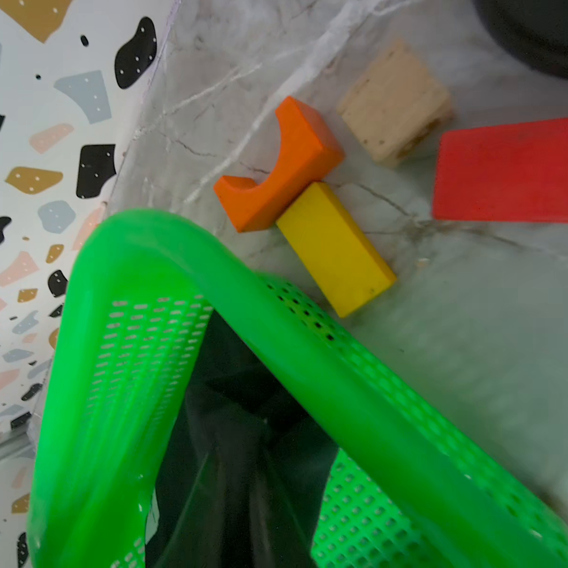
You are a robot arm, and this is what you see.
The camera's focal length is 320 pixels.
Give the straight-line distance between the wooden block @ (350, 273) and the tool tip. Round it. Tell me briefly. My estimate: 4 in.
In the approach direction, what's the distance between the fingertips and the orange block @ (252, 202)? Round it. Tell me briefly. 4 in from the fingertips.
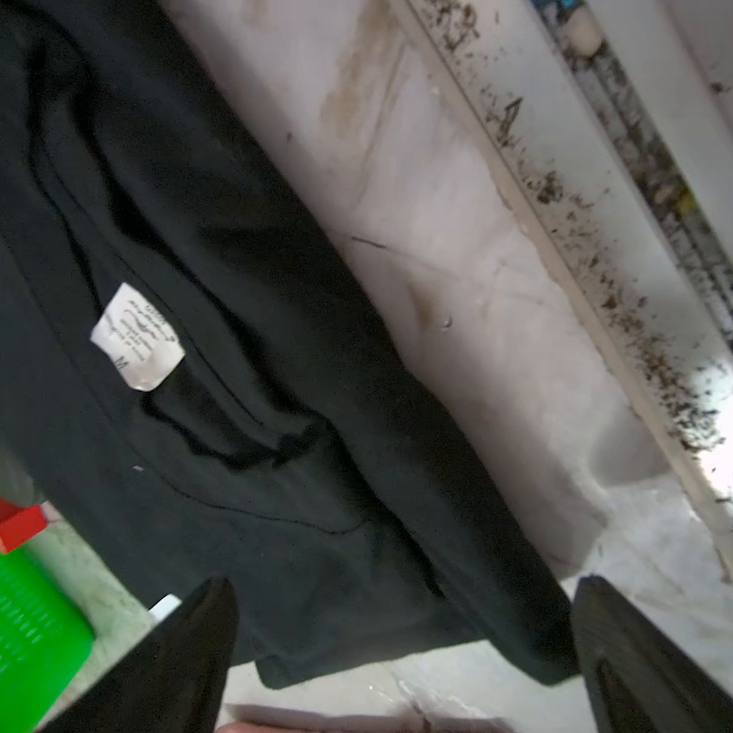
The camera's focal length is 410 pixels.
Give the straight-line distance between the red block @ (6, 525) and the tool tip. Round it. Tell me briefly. My estimate: 14 in.
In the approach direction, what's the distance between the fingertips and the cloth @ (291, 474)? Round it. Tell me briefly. 1 in from the fingertips.
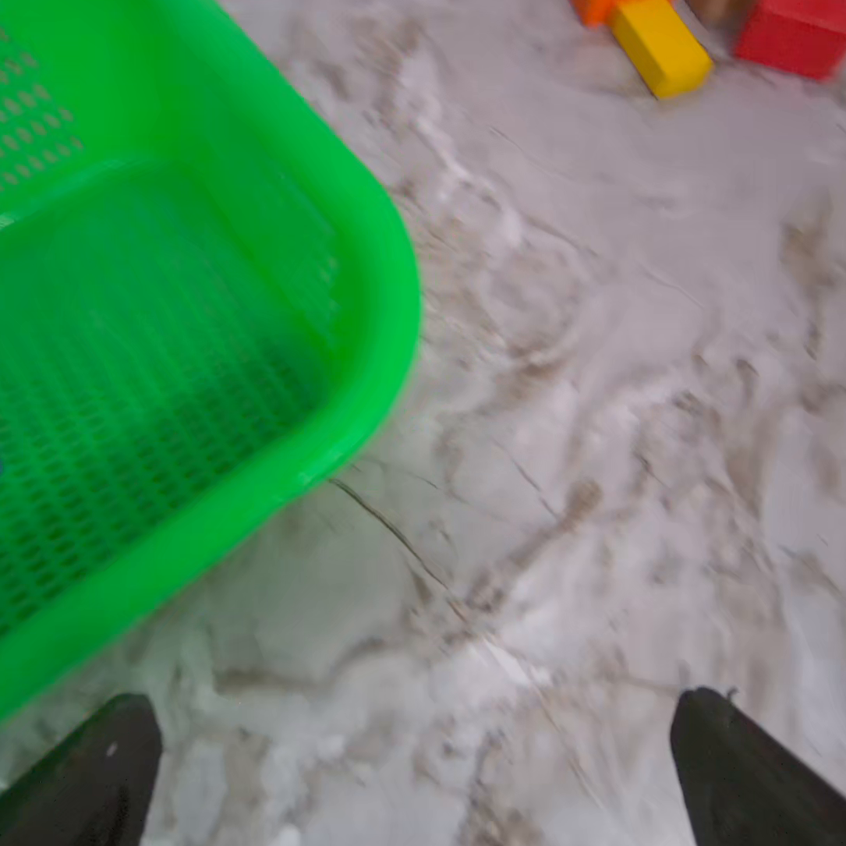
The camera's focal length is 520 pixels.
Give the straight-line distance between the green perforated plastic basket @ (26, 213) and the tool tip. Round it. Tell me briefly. My estimate: 12 in.
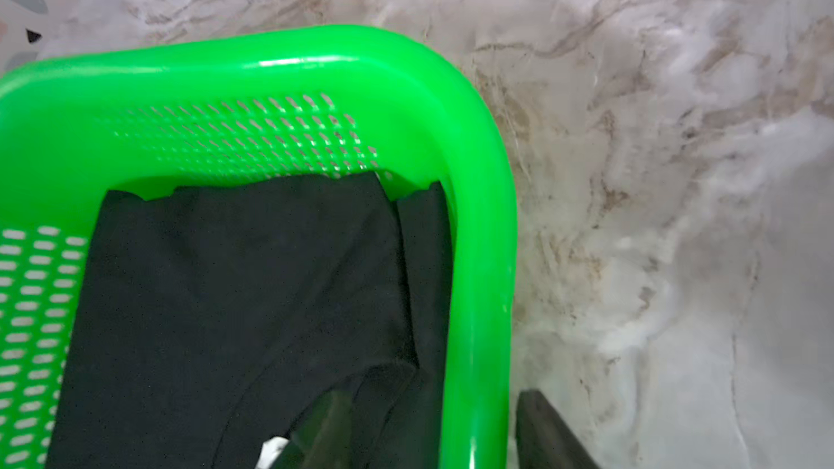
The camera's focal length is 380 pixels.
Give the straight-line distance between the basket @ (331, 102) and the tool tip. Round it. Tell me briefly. My estimate: 4 in.
